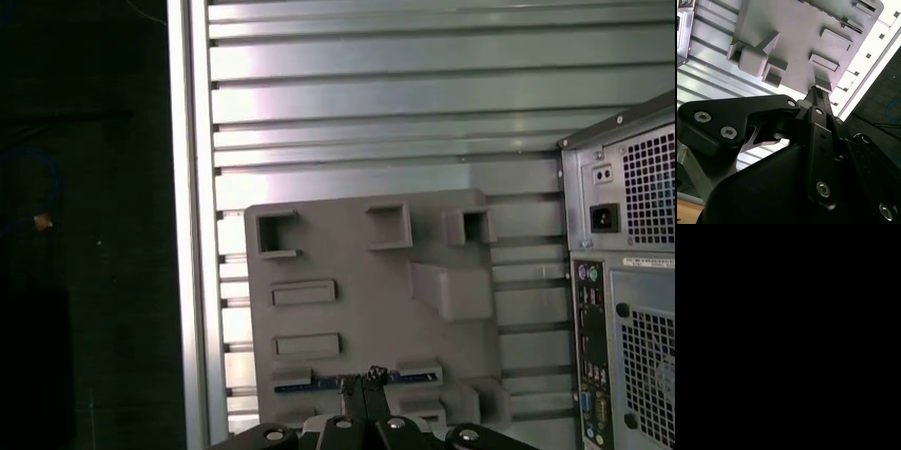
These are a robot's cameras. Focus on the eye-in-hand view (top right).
Who is nearer to the camera, pixel (885, 162) or the tray @ (795, 28)?
Answer: pixel (885, 162)
Who is nearer to the camera, pixel (798, 143) or pixel (881, 140)?
Answer: pixel (798, 143)
Who is nearer to the camera, pixel (864, 168) or pixel (808, 49)?
Answer: pixel (864, 168)
Who is nearer to the camera, pixel (682, 207) or pixel (793, 36)?
Answer: pixel (793, 36)
